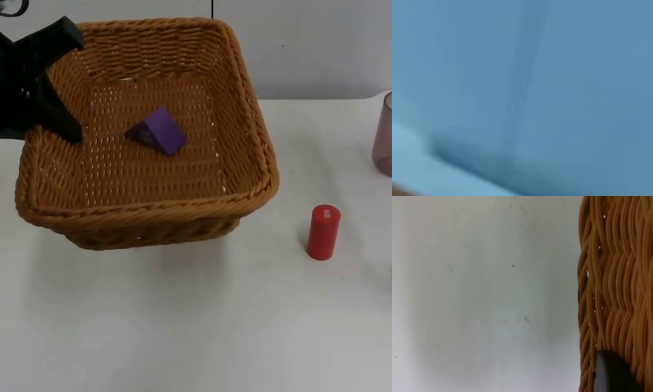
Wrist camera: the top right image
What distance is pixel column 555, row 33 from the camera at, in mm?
about 557 mm

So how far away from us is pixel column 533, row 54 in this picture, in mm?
about 589 mm

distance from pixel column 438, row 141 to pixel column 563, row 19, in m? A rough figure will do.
about 0.32 m

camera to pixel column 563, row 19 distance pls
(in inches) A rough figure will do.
about 21 in

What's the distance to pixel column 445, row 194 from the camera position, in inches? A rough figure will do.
about 29 in

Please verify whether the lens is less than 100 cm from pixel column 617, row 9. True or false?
true

